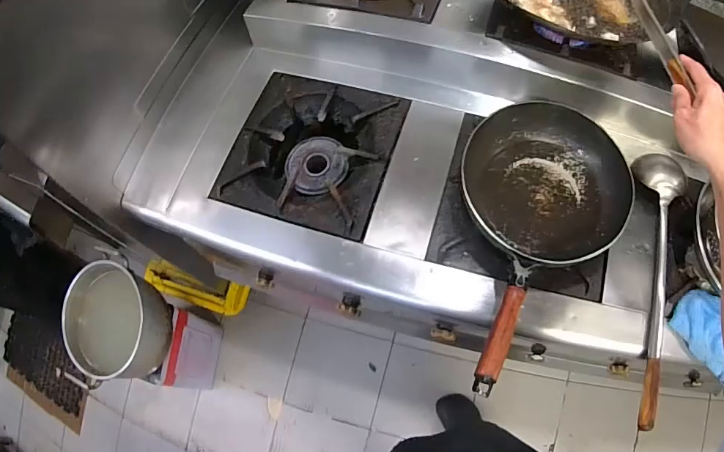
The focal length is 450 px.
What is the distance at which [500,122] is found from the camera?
728 mm

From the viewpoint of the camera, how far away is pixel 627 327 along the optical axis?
64.0 centimetres

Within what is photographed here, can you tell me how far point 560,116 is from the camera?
723 millimetres

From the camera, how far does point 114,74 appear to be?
73.9 centimetres

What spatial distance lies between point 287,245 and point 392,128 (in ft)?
0.923

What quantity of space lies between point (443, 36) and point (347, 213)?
0.370 meters

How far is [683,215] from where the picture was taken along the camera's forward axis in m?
0.686

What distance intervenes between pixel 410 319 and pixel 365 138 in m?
0.751

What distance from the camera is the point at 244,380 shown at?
4.608 ft

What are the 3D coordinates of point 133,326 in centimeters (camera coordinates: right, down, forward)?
(-53.3, 22.7, 92.1)

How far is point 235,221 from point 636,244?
27.82 inches

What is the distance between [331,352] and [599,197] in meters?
0.983

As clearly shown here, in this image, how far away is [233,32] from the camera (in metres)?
0.924

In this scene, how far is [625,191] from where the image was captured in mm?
624

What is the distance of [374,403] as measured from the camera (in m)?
1.348

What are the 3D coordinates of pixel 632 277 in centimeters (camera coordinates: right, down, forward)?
(45.4, 9.3, 66.4)

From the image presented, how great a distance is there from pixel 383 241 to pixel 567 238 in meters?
0.300

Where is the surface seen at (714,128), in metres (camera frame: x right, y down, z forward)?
(0.351, -0.100, 0.345)
